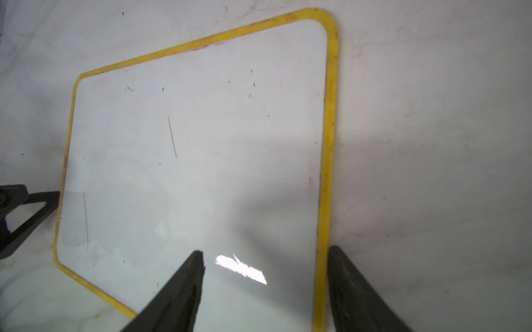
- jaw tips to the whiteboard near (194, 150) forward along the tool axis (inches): 2.8
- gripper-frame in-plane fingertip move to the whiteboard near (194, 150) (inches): left: 2.0, up: 1.2
